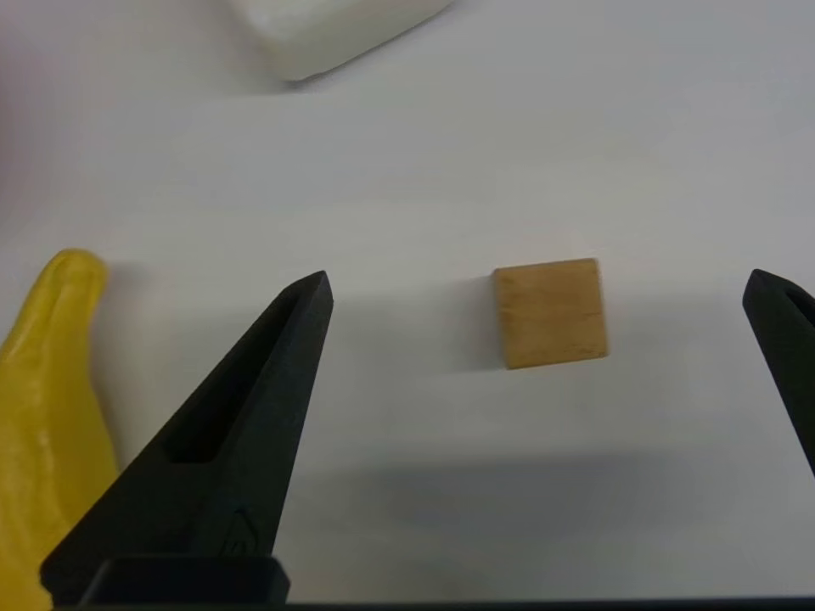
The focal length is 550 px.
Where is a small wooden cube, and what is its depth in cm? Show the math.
Pixel: (549, 312)
Opposite edges: (498, 320), (603, 306)
Span in the image = sqrt((603 - 498)**2 + (320 - 306)**2) = 106 px
True span ~ 2.9 cm
Depth = focal length * true span / span in the image = 550 * 2.9 / 106 = 15.0 cm
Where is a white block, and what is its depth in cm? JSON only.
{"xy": [325, 30], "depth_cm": 15.8}
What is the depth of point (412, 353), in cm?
18.1
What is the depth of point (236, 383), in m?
0.089
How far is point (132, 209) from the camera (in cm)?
17.6
